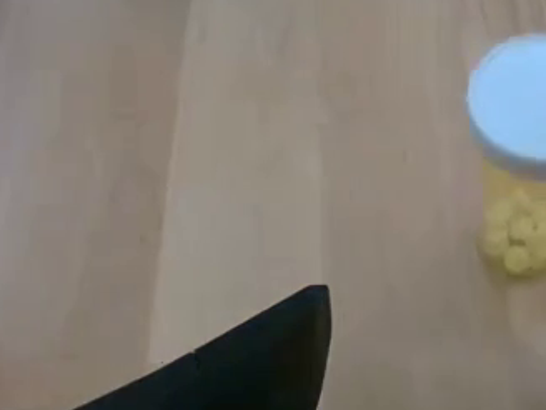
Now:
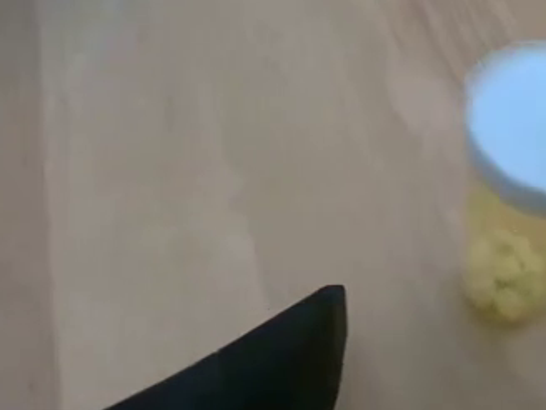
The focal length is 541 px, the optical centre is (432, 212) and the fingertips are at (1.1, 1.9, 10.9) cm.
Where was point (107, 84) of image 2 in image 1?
[238, 18]
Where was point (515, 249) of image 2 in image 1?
[531, 212]
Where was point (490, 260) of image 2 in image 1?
[507, 219]
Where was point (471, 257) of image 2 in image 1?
[491, 214]
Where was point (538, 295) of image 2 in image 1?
[545, 254]
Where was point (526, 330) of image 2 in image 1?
[531, 284]
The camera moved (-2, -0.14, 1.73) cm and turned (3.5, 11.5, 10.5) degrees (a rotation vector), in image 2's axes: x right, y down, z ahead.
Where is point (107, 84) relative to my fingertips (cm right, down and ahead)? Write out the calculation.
In image 1: (238, 18)
Lens distortion: small, but the point shifts too little to triangulate reliably
Depth by eye ≈ 15.5 cm
Right of the camera = (x - centre x) × depth / focal length = (107 - 432) × 15.5 / 541 = -9.3 cm
Down from the camera = (y - centre y) × depth / focal length = (84 - 212) × 15.5 / 541 = -3.7 cm
From the fingertips = (right, down, depth) - fingertips = (-9.3, -3.7, 15.5) - (1.1, 1.9, 10.9) = (-10.4, -5.6, 4.6) cm
Is that point where the fingertips would close? no
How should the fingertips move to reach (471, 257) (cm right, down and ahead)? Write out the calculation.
In image 1: (491, 214)
Lens distortion: small
Corrected for the turn = (491, 214) rotated by (-3.5, -11.5, -10.5) degrees = (385, 246)
Shift in x = 385 - 471 = -86 px
Pixels from centre = 385 - 432 = -47 px
Depth = (focal length × move right - pixels from centre × move ahead) / shift = (541 × (-2) - (-47) × 1.73) / (-86) = (-1082 - (-81.31)) / (-86) = -1000.69 / (-86) = 11.6 cm
Right of the camera = (x - centre x) × depth / focal length = (471 - 432) × 11.6 / 541 = 0.8 cm
Down from the camera = (y - centre y) × depth / focal length = (257 - 212) × 11.6 / 541 = 1.0 cm
From the fingertips = (right, down, depth) - fingertips = (0.8, 1.0, 11.6) - (1.1, 1.9, 10.9) = (-0.3, -0.9, 0.7) cm
Is that point where the fingertips would close? maybe
